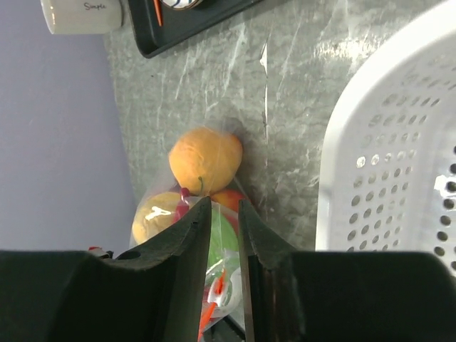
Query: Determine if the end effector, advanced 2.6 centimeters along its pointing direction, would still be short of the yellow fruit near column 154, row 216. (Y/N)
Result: Y
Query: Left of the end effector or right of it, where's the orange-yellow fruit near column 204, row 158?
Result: left
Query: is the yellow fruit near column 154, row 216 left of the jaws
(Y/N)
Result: Y
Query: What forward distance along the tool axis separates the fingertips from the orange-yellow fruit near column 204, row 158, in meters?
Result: 0.104
